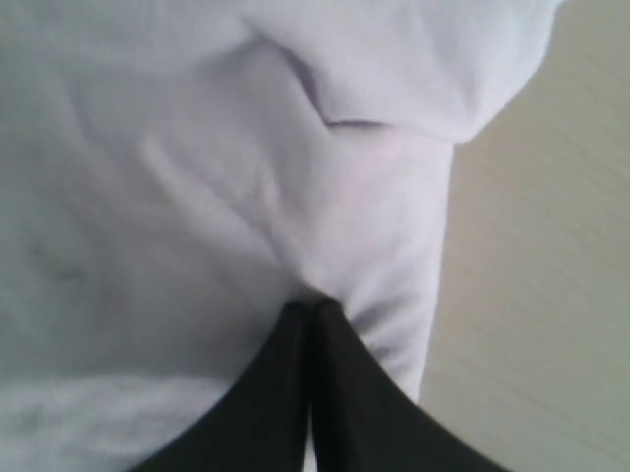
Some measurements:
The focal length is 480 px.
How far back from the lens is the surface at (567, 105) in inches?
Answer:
around 4.6 in
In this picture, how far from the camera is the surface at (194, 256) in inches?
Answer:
around 4.6 in
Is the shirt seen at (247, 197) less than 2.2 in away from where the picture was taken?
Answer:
no
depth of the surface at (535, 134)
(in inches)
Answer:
around 4.7 in
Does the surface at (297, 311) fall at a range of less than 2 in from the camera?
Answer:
no
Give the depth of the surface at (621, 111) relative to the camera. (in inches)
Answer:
around 4.6 in
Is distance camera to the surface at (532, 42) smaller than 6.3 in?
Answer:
yes
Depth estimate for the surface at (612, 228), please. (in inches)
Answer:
around 4.7 in
